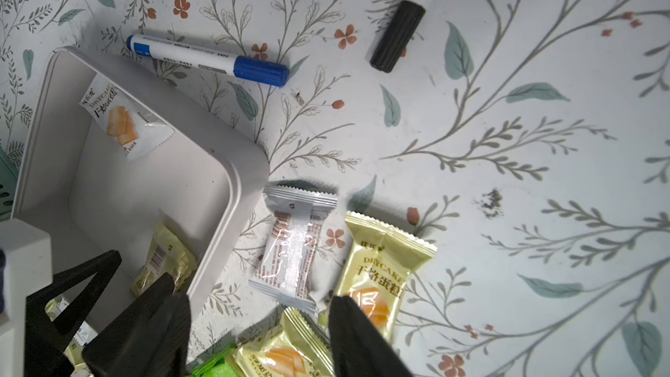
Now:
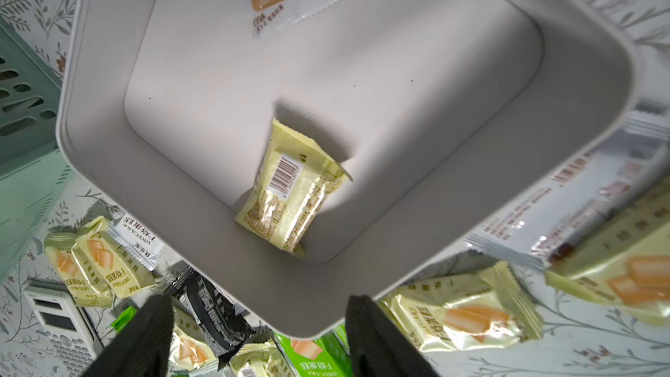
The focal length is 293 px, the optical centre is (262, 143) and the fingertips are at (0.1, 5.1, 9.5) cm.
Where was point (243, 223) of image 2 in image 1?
[133, 289]
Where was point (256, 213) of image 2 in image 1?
[140, 283]
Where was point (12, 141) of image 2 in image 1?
out of view
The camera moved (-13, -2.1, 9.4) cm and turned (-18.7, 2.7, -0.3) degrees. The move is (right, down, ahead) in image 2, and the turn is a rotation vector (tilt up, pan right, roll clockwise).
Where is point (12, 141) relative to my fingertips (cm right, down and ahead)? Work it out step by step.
Match in image 1: out of view, so can't triangulate
Depth ≈ 18.3 cm
Right of the camera = (x - centre x) · depth / focal length = (12 - 262) · 18.3 / 293 = -15.6 cm
Down from the camera = (y - centre y) · depth / focal length = (141 - 143) · 18.3 / 293 = -0.1 cm
Offset = (right, down, depth) - fingertips = (-15.6, -0.1, 18.3) - (0.1, 5.1, 9.5) = (-15.7, -5.2, 8.8) cm
Between the fingers? no
